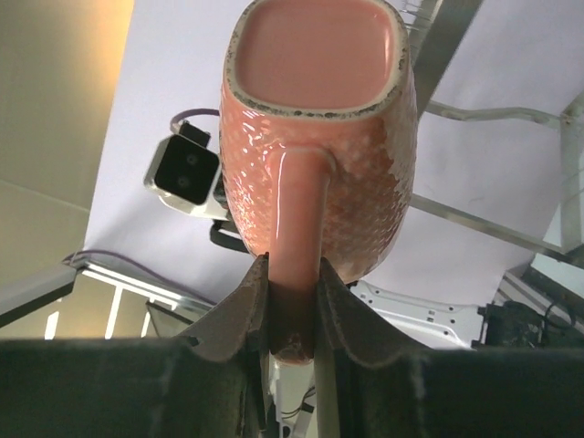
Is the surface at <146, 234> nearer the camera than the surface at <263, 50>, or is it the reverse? The surface at <263, 50>
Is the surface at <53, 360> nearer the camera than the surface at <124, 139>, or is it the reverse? The surface at <53, 360>
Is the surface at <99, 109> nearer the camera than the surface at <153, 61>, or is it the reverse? The surface at <153, 61>
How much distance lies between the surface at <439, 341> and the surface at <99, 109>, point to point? Around 96.5 cm
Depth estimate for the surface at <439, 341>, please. Around 54.8 cm
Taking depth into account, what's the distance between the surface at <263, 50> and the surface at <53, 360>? Around 9.7 cm
